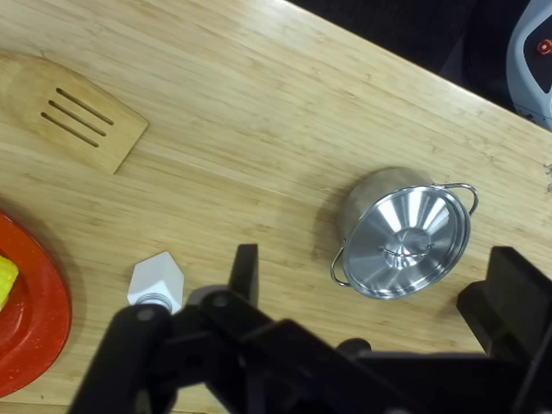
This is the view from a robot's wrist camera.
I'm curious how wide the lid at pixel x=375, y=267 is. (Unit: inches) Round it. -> 5 in or so.
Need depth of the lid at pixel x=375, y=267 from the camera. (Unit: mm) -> About 390 mm.
